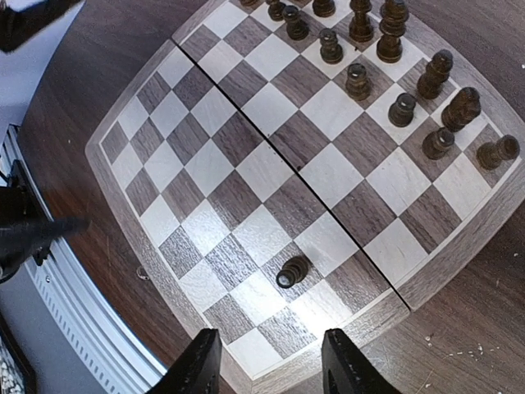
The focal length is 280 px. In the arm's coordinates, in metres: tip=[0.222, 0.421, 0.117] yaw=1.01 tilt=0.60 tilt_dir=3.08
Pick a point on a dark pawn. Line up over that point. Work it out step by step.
Dark pawn: pixel (431, 82)
Spot straight below the gripper: (310, 293)
Error right in the image ≈ 0.082 m
Error up in the image ≈ 0.122 m
Image right, in the arm's axes = (cos(yaw), sin(yaw)) = (cos(1.01), sin(1.01)) = (0.532, 0.847)
Image up, in the arm's axes = (-sin(yaw), cos(yaw)) = (-0.847, 0.532)
Move = error right × image right + error up × image up = 0.082 × (0.532, 0.847) + 0.122 × (-0.847, 0.532) = (-0.060, 0.134) m
Goal = tip + move = (0.222, 0.421) + (-0.060, 0.134) = (0.162, 0.555) m
Distance to move = √((-0.060)² + 0.134²) = 0.147 m
Already lined up (within 0.02 m)? 0.147 ≥ 0.02, so no
